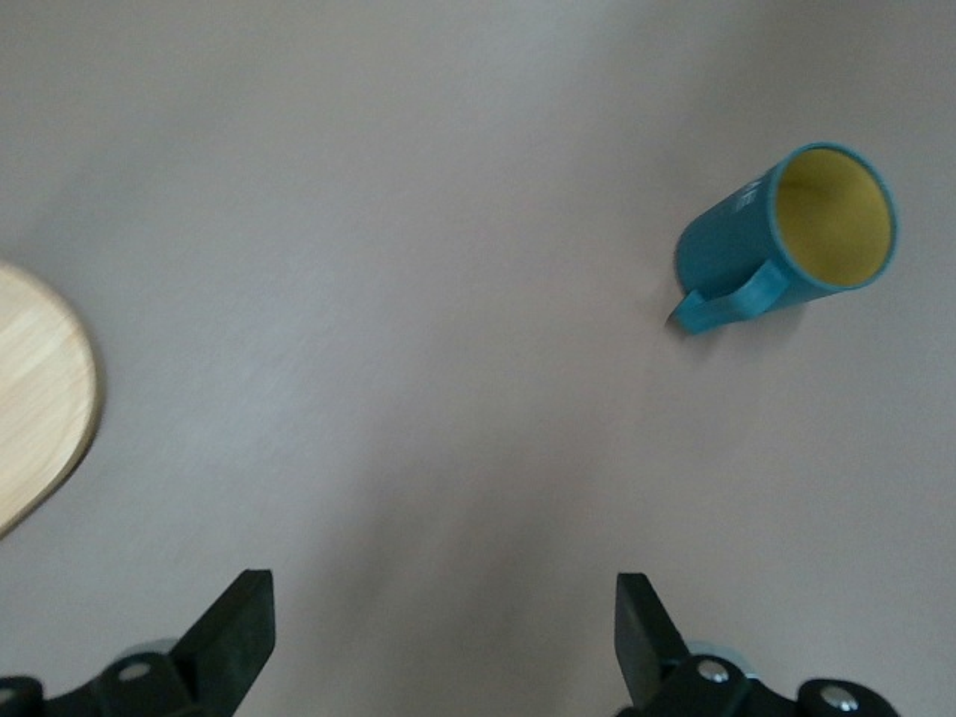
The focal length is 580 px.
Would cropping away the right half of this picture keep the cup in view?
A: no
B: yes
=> A
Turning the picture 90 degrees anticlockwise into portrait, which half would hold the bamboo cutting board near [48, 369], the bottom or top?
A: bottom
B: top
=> A
